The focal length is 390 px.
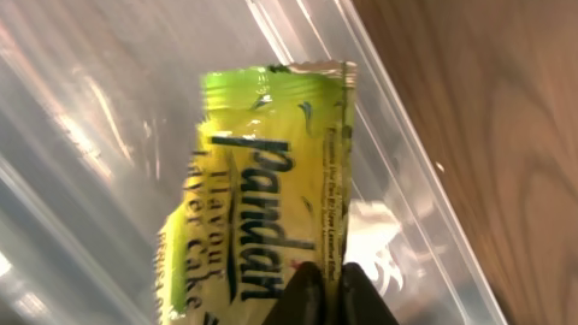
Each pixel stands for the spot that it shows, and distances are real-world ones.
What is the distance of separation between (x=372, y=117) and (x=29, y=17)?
0.189 meters

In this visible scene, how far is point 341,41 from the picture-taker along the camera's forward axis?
232 mm

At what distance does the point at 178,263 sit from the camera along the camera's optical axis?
96 millimetres

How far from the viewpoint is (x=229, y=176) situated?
92 mm

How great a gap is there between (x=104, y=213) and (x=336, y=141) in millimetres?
177

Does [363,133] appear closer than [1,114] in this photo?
No

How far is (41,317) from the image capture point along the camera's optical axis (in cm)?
22.4

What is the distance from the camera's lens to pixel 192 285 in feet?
0.312

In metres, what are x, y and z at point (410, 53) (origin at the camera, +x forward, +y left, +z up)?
(0.245, -0.079, 0.071)

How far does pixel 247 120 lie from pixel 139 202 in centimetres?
15.4

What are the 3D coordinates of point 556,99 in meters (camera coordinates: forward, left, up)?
(0.278, -0.205, 0.048)

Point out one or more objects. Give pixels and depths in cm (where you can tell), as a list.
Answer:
- clear container (413, 210)
- yellow-green wrapper (264, 204): 8.9 cm

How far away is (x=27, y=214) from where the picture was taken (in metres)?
0.211

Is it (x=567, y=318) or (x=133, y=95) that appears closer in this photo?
(x=133, y=95)

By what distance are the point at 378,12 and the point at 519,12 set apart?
0.110 metres

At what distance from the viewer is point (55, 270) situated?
22.0 centimetres

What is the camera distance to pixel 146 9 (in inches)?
8.00
